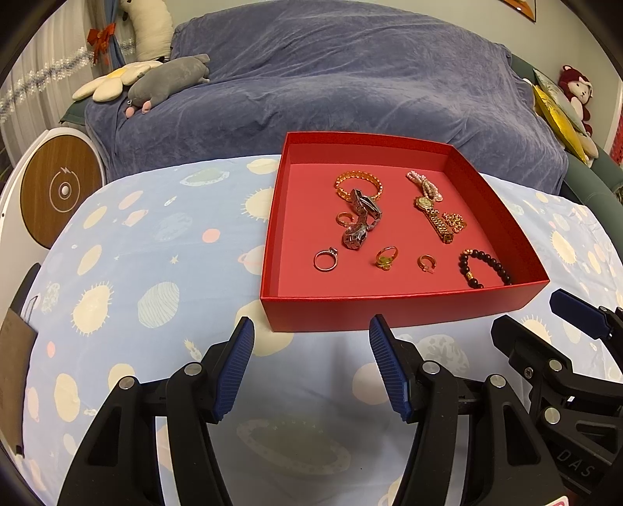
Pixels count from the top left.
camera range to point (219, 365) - 76 mm
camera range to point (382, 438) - 121 mm
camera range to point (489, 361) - 146 mm
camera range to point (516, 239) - 179 mm
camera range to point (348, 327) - 164 mm
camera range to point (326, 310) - 145 mm
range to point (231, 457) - 110 mm
